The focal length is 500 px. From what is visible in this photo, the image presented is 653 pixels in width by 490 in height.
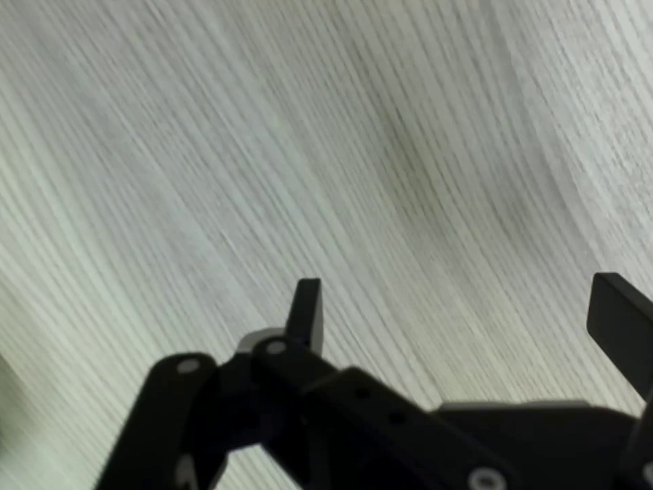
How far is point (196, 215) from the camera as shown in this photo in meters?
0.22

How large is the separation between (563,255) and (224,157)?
0.464 ft

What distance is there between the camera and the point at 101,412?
0.27m

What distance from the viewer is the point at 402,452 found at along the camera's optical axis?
0.251 feet

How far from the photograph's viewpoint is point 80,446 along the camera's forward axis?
27.8 cm

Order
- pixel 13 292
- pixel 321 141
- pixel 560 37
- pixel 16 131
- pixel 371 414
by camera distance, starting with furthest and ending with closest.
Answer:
pixel 13 292, pixel 16 131, pixel 321 141, pixel 560 37, pixel 371 414

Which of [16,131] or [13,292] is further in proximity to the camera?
[13,292]

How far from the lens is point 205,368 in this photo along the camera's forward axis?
11.0 cm

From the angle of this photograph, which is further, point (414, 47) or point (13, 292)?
point (13, 292)

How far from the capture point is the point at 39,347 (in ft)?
0.85

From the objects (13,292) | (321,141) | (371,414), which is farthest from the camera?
(13,292)

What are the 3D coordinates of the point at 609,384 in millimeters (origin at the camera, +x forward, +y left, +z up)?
(207, -122, -60)

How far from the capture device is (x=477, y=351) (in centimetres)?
21.4

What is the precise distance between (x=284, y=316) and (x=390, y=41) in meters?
0.12

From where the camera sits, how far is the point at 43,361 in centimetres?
26.2

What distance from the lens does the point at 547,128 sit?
17.7 cm

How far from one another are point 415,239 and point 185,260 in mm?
102

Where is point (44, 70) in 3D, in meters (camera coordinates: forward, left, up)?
(0.207, 0.112, 0.069)

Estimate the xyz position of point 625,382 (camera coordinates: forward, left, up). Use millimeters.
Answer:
(205, -128, -59)

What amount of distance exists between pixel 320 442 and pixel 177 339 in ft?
0.52

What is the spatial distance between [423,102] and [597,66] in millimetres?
61

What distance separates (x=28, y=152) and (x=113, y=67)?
2.21 inches

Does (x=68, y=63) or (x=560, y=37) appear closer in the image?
(x=560, y=37)
